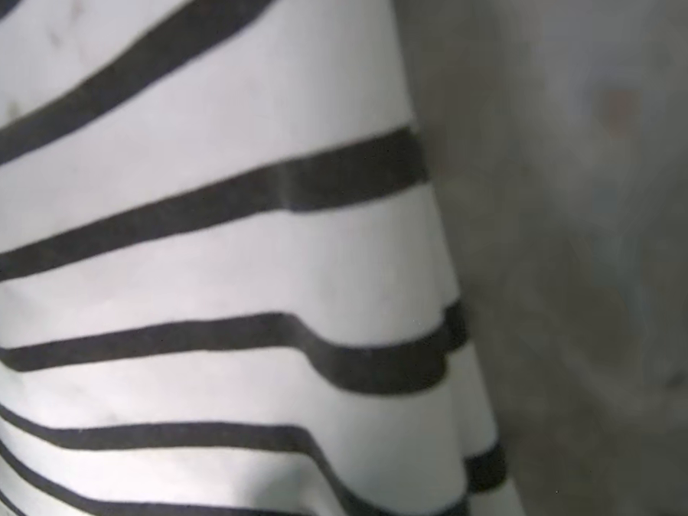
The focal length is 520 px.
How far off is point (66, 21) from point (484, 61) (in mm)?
46

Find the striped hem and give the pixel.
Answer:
(190,219)

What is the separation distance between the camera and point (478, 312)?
6.4cm

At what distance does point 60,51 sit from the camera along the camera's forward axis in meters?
0.058

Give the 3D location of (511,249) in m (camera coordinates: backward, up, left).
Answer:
(-0.060, 0.001, -0.018)

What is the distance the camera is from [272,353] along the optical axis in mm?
75

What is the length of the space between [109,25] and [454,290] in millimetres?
48

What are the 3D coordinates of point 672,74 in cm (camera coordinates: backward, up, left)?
(-4.8, 1.4, -2.7)

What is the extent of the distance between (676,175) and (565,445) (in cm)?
3.2

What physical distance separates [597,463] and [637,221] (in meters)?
0.028

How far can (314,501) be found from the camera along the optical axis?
8.4 cm

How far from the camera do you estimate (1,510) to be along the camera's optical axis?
210 mm

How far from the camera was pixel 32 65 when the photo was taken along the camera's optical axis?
2.40 inches

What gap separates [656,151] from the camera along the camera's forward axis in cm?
5.1

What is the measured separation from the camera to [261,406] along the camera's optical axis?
83mm
